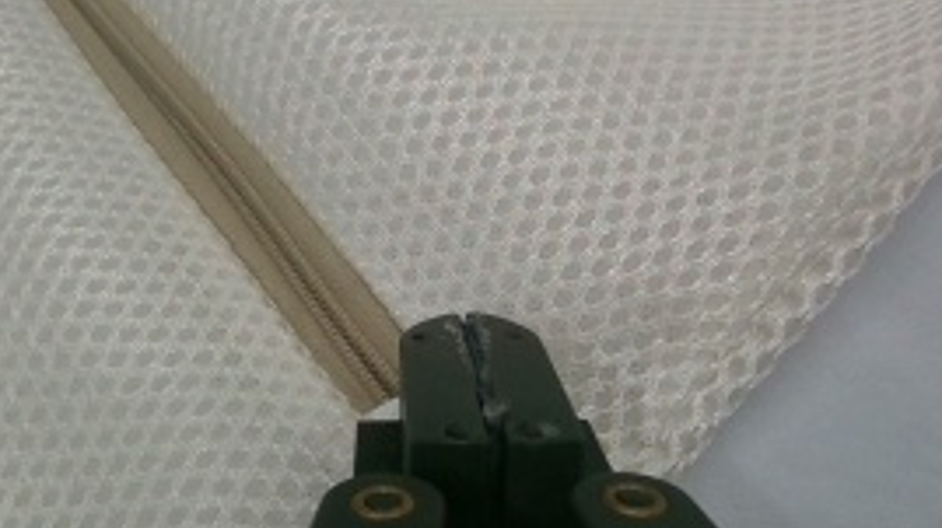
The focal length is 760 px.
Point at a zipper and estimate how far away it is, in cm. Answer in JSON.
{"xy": [204, 166], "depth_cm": 12.5}
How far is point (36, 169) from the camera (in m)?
0.121
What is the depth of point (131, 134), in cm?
13.1
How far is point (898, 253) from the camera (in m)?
0.114
